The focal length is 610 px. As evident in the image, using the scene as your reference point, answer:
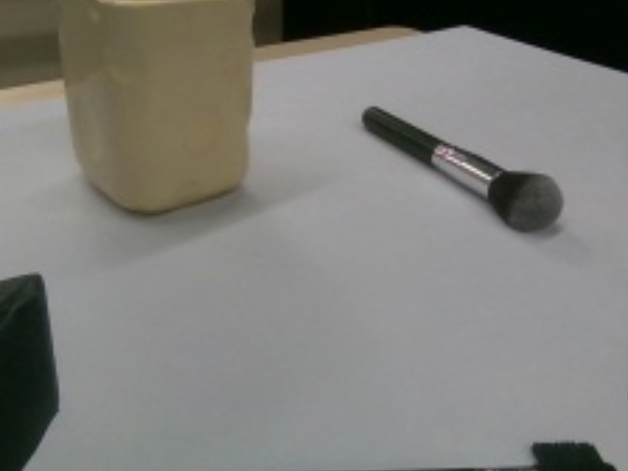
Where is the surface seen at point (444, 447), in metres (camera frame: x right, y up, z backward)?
(0.045, -0.073, -0.211)

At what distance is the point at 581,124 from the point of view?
497 millimetres

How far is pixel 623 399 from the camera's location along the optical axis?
0.784ft

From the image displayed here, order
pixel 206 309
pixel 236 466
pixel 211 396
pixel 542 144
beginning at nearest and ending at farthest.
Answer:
pixel 236 466 → pixel 211 396 → pixel 206 309 → pixel 542 144

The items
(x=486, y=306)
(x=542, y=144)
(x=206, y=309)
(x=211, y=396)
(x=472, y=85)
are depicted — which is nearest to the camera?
(x=211, y=396)

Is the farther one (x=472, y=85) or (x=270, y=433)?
(x=472, y=85)

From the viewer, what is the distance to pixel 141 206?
1.019ft

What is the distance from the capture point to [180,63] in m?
0.282

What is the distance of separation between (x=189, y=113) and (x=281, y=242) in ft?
0.259

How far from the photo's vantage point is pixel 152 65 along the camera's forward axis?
27.4 centimetres

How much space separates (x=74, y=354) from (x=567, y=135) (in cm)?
39.5

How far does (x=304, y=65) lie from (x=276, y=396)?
16.00 inches

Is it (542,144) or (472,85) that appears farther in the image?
(472,85)

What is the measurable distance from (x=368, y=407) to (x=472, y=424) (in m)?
0.038

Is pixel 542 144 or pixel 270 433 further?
pixel 542 144

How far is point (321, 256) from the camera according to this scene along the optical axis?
30.4 cm

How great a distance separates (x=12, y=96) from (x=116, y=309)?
33.7cm

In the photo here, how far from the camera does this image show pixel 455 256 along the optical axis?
1.035 feet

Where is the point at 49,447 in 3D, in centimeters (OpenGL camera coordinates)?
(-8.7, -7.0, -19.3)

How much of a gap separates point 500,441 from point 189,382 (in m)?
0.114

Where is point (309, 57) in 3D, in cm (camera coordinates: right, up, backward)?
(-0.5, 17.1, -59.1)

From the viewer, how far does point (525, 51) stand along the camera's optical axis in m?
0.671

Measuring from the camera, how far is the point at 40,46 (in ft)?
4.864
